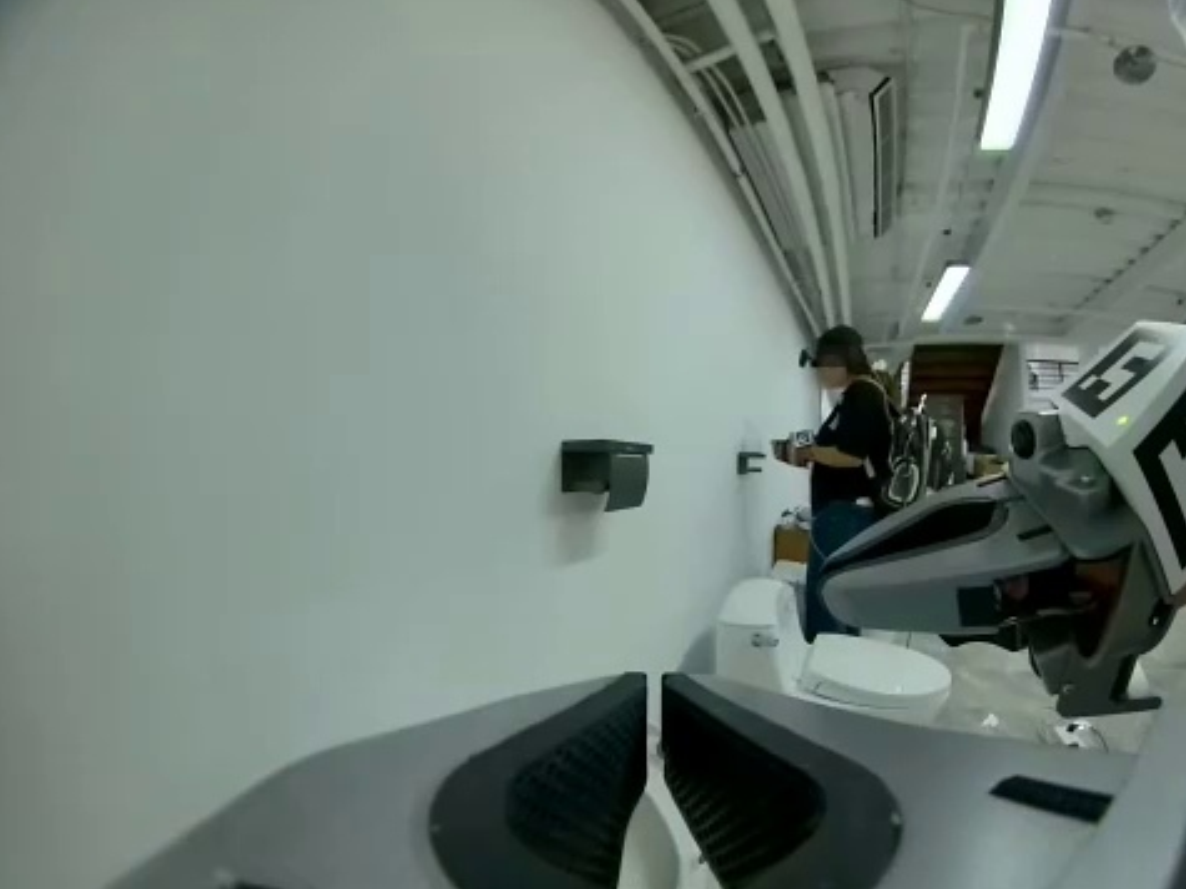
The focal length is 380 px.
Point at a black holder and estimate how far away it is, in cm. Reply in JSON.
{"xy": [612, 470], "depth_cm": 66.9}
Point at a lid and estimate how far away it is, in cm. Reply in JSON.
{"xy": [845, 670], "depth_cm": 98.7}
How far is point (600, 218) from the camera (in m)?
0.754
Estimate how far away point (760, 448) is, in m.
2.014
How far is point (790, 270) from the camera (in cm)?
244.8
